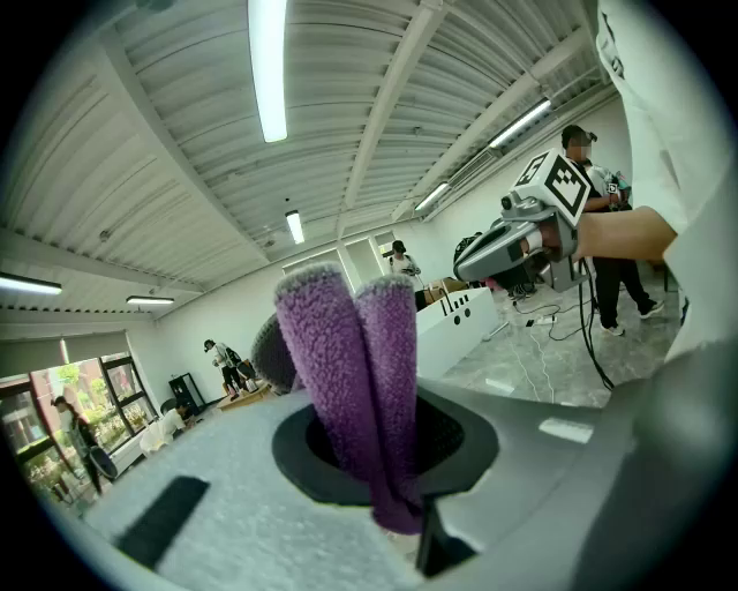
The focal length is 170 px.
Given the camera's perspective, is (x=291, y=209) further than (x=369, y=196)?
No

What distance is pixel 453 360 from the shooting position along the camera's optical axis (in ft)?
5.973

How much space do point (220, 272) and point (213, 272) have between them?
188 mm

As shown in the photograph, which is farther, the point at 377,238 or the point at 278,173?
the point at 377,238

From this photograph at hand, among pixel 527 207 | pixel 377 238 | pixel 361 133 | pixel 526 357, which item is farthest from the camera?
pixel 377 238

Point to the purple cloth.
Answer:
(352,371)

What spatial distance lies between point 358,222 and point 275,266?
2477 mm

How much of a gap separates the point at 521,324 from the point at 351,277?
3949 millimetres

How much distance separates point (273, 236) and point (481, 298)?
3.320 metres

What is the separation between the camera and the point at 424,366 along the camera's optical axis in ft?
5.535

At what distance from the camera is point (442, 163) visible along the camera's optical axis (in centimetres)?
272.9

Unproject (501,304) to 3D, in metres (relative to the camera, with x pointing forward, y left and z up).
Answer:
(2.743, -2.307, -0.205)

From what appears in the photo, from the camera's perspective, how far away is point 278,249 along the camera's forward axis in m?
3.910

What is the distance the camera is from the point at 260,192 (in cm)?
185.7

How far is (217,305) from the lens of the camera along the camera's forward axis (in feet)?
11.461

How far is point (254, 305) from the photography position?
12.661 feet

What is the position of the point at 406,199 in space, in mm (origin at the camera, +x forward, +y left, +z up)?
(3816, -785, 2230)

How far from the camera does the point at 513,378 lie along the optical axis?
1182 mm
